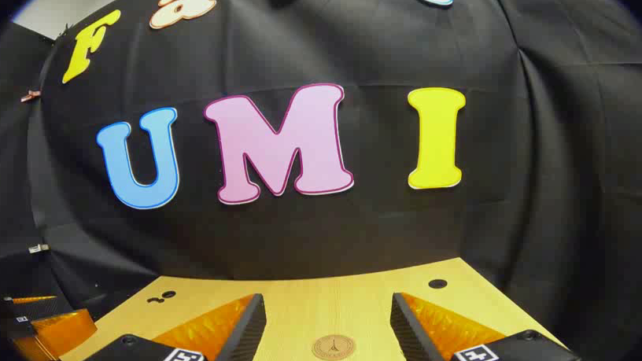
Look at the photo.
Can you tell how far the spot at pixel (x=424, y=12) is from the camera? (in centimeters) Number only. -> 55.4
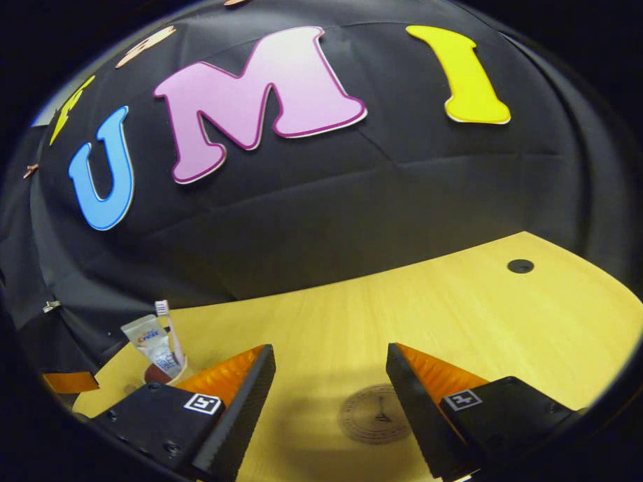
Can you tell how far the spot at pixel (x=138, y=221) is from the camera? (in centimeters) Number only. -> 39.9
